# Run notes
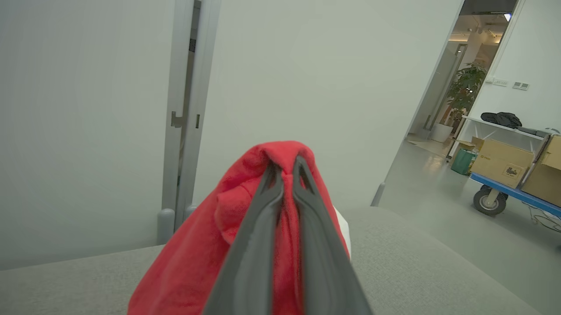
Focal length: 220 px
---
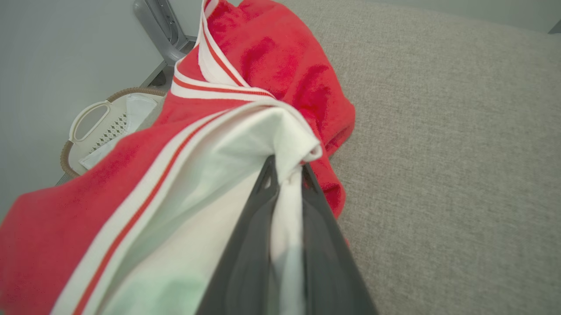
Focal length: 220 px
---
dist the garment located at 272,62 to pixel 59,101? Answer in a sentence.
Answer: The vector from the garment located at 272,62 to pixel 59,101 has a length of 0.513 metres.
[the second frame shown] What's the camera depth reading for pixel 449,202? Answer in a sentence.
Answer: Measured from the camera, pixel 449,202 is 0.125 metres away.
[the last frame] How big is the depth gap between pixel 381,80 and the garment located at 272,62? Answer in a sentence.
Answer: Pixel 381,80 is more remote from the camera than the garment located at 272,62 by 0.028 metres.
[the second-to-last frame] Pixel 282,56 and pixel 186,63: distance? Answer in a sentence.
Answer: The estimated distance from pixel 186,63 to pixel 282,56 is 0.235 metres.
